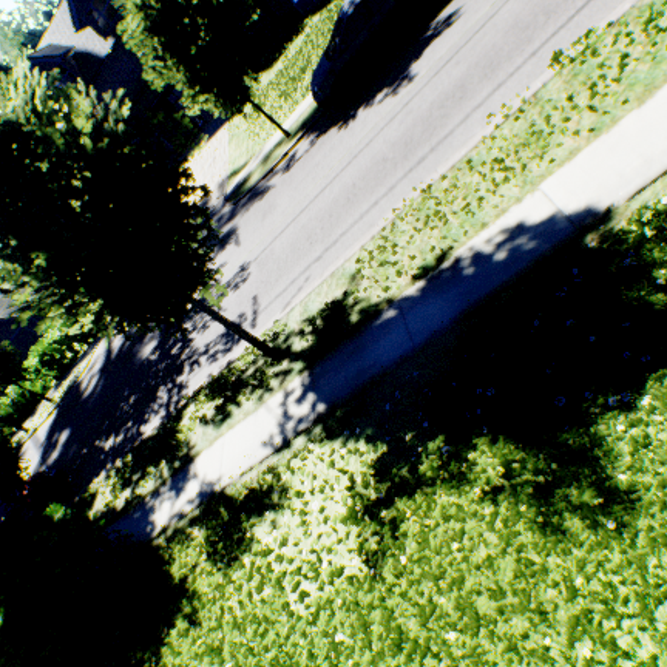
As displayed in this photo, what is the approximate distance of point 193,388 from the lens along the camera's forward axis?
1138 cm

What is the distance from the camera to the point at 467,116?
8.75m

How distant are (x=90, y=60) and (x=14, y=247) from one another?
31.2 metres

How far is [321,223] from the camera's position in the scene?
11002 mm

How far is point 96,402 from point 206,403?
9995 millimetres

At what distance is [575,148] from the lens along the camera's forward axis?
6096mm

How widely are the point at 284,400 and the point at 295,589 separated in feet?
10.0

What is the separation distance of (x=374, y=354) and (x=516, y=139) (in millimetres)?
3618

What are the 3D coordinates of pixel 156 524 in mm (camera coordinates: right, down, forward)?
(-3240, 3460, 8814)

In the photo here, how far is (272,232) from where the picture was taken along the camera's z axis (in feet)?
43.3

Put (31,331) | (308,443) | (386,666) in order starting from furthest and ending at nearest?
(31,331) > (308,443) > (386,666)

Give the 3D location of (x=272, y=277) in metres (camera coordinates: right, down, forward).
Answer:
(-1.46, -1.32, 11.46)

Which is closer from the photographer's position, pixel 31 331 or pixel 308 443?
pixel 308 443

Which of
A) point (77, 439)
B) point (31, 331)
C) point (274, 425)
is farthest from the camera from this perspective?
point (31, 331)

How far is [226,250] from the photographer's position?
615 inches

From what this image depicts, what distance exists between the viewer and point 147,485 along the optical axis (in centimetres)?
1002

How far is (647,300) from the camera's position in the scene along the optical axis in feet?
14.2

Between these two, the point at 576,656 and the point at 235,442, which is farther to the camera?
the point at 235,442

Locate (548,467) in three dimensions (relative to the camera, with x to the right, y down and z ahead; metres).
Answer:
(1.70, 1.06, 4.06)

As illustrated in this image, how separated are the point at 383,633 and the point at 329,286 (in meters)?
5.77

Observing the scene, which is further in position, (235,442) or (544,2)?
(544,2)

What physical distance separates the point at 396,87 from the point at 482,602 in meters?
11.6

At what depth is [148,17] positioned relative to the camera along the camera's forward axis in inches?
581
